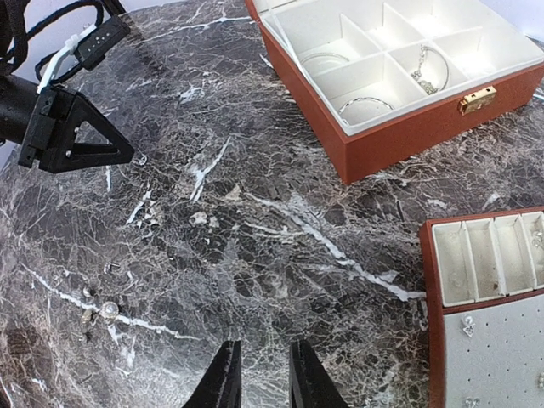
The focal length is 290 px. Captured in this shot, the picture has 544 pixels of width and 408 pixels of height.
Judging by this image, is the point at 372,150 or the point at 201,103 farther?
the point at 201,103

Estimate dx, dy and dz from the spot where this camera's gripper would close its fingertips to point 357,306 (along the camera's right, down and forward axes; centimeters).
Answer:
(6.3, 1.7, 8.8)

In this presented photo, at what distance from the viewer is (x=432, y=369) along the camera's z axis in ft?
0.479

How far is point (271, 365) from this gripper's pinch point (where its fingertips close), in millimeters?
104

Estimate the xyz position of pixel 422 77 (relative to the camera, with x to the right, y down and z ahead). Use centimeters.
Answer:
(15.4, -12.3, 23.5)

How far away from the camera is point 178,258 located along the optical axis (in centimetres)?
23.1

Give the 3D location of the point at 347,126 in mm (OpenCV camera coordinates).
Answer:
(50, -47, 167)

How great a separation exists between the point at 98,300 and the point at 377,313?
24.0cm

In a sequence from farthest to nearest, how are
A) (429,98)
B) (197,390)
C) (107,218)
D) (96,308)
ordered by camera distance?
(107,218) > (96,308) > (429,98) > (197,390)

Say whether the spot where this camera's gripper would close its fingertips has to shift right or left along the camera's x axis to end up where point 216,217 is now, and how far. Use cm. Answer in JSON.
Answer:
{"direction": "left", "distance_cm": 4.0}

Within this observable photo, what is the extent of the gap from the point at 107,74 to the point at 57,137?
11.11 inches

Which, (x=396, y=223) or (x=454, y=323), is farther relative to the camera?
(x=396, y=223)

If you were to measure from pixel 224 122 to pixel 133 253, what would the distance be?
15.2 centimetres

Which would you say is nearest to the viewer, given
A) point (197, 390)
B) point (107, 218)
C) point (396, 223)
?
point (197, 390)

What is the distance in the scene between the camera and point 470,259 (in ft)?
0.499

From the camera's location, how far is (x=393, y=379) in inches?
6.10

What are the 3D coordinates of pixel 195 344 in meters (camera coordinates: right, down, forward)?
(-0.052, 0.105, 0.198)

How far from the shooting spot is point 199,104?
30.0 cm

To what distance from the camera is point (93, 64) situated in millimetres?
203

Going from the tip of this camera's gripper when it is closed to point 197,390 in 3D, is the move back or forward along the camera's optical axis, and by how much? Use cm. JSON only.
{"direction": "back", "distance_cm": 3.0}

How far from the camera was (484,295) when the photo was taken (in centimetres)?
14.1

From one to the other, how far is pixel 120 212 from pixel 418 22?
1.316 ft

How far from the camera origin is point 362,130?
0.558 feet

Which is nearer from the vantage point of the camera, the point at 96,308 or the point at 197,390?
the point at 197,390

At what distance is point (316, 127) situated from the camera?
0.228 metres

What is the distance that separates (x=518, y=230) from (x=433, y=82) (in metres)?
0.155
